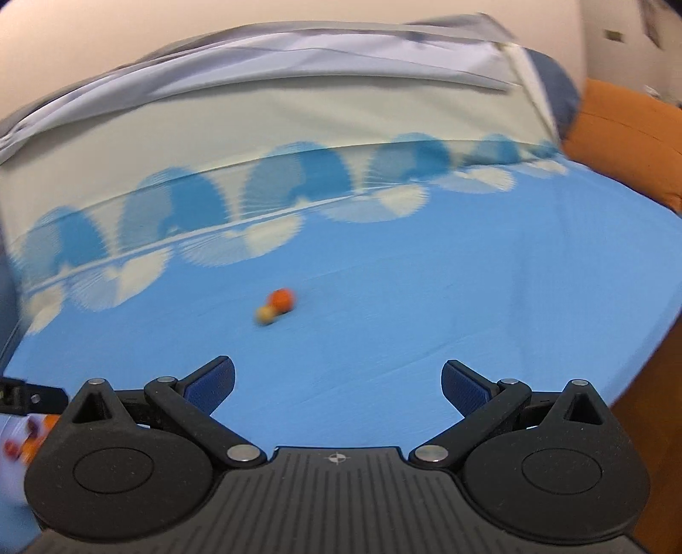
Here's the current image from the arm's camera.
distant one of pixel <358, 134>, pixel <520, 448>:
pixel <358, 134>
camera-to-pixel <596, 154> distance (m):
0.779
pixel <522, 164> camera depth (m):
0.840
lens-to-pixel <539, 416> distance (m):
0.077
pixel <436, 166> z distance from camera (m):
0.793
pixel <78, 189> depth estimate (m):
0.517
